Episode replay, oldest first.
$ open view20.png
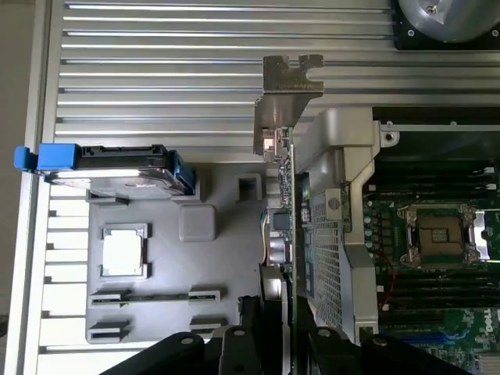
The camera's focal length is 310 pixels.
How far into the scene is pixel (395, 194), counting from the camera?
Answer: 14.8 inches
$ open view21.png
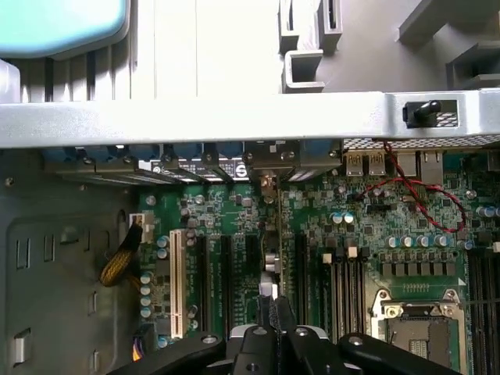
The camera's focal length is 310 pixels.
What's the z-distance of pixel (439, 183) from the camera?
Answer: 9.1 inches
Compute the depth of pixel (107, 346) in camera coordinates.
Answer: 8.6 inches
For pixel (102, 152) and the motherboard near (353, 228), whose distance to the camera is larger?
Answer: the motherboard near (353, 228)
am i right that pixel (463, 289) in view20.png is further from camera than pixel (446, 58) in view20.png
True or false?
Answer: false
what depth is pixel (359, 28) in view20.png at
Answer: 17.0 inches
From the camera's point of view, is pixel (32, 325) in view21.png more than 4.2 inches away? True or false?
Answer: true
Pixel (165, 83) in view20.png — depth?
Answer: 16.2 inches
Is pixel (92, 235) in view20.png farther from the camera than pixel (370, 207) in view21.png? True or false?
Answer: true
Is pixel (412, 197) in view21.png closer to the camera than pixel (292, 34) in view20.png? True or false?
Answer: true
